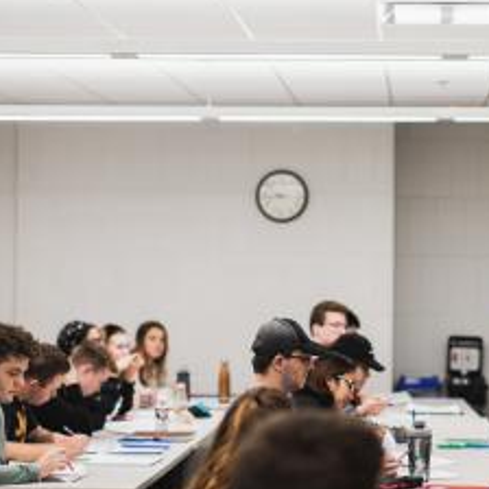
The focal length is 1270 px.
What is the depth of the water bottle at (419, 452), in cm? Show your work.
Opposite edges: (420, 421), (418, 477)
True size ≈ 19.8 cm
Apparent size = sqrt((420 - 418)^2 + (477 - 421)^2) = 56 px
Distance from the camera = focal length * true size / apparent size = 1270 * 19.8 / 56 = 449.0 cm
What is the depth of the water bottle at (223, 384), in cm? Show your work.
Opposite edges: (224, 360), (223, 404)
True size ≈ 26.2 cm
Apparent size = sqrt((224 - 223)^2 + (404 - 360)^2) = 44 px
Distance from the camera = focal length * true size / apparent size = 1270 * 26.2 / 44 = 756.2 cm
